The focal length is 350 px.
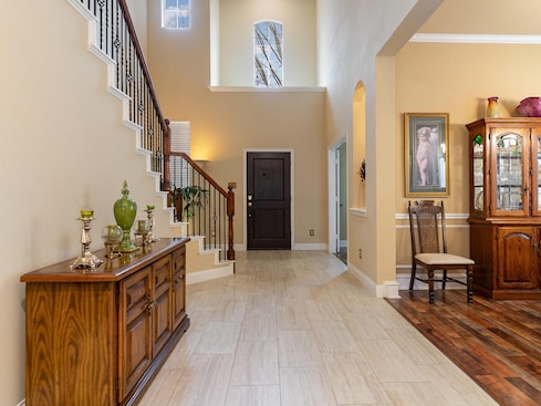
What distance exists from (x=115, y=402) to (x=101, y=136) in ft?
5.73

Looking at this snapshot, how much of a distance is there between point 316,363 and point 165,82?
6504 millimetres

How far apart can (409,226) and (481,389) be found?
8.05 feet

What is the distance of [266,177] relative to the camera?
24.2 feet

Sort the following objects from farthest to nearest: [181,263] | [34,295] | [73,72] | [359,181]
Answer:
[359,181]
[181,263]
[73,72]
[34,295]

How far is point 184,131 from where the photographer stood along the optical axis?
640cm

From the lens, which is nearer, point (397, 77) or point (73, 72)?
point (73, 72)

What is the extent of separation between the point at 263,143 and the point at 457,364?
567cm

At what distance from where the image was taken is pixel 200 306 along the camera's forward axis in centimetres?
366

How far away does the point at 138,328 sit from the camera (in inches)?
80.7

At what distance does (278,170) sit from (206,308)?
4210 millimetres

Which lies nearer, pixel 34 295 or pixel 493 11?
pixel 34 295

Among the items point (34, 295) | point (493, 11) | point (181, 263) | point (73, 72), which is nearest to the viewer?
point (34, 295)

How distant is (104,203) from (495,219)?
391 cm

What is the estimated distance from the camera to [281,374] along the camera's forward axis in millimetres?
2250

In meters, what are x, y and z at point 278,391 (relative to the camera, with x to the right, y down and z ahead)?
(0.05, 1.08, 2.07)

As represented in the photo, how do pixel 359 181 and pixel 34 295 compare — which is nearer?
pixel 34 295

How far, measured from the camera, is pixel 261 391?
2069 millimetres

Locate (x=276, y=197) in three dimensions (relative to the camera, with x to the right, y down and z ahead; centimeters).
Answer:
(12, -12, 741)

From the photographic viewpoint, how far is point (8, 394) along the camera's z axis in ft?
5.64

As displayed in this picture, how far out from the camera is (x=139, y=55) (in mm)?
3762

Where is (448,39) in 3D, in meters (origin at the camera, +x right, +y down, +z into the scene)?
(2.24, -2.06, 4.31)

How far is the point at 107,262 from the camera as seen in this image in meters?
1.97
